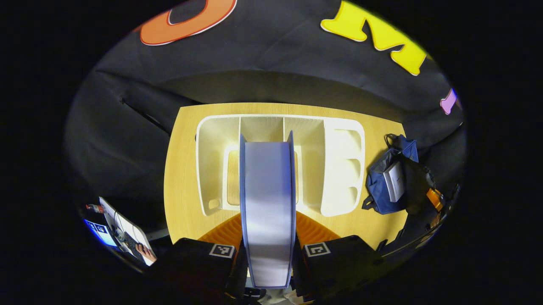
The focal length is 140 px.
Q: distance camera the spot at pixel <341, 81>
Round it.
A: About 11 inches
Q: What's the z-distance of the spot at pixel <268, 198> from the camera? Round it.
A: About 4 inches
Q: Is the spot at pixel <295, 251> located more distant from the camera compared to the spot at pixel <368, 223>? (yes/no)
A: No
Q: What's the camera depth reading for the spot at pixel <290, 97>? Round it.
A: About 15 inches
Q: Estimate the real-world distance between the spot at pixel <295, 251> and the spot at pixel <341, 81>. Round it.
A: About 16 inches
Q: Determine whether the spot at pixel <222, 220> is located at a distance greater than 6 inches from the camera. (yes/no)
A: Yes
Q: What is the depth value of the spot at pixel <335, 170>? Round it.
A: About 10 inches
